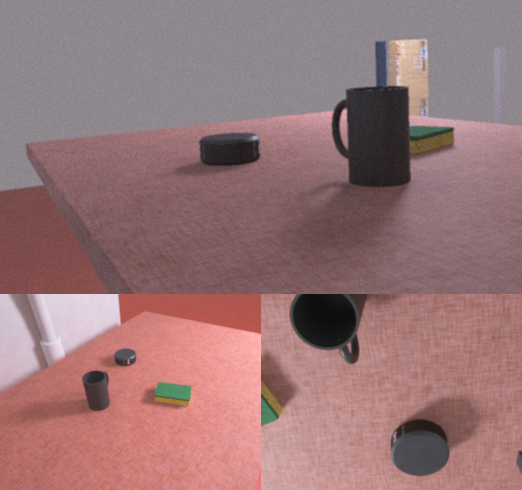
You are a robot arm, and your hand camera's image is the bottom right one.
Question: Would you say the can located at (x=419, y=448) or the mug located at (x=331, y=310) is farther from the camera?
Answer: the can

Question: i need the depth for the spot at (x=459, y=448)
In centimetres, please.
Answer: 53.7 cm

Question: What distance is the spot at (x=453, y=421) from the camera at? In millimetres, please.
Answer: 510 mm

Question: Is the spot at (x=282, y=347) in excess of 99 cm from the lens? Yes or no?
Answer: no

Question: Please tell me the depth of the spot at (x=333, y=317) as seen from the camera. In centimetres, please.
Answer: 41.2 cm

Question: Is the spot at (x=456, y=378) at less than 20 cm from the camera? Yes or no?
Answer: no

